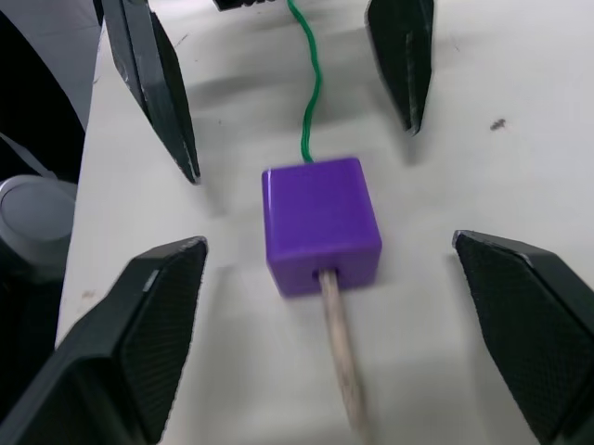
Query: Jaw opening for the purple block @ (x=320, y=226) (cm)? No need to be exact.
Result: Around 3 centimetres, I'd say.
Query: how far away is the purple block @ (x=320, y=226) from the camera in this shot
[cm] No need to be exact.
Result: About 9 centimetres from the camera.
